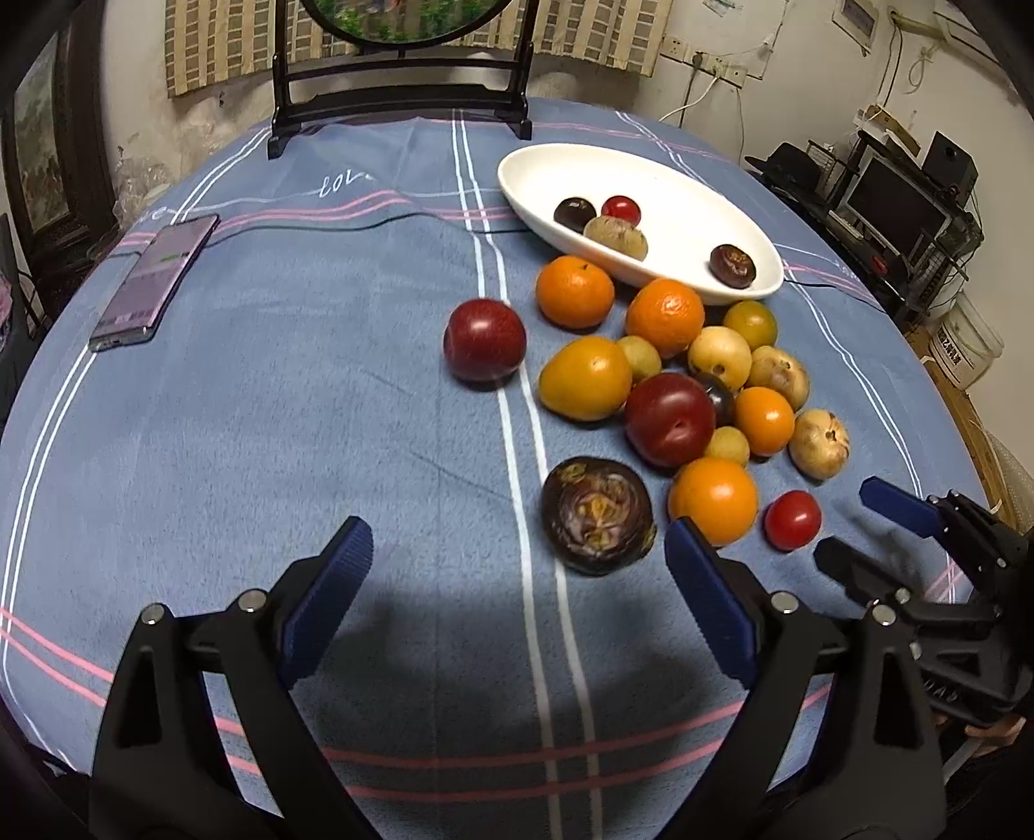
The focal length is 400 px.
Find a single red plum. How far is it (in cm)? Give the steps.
Location: (485, 340)
Opposite edges: (485, 298), (485, 384)
Apparent span = 384 - 298 = 86 px
Physical span: about 3.9 cm
Depth = focal length * physical span / apparent span = 400 * 3.9 / 86 = 18.1 cm
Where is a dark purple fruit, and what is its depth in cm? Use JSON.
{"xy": [598, 515], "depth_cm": 13.3}
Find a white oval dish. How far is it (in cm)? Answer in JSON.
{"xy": [685, 194], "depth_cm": 35.1}
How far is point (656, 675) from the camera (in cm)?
11.7
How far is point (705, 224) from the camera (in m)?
0.336
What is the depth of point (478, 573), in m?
0.137
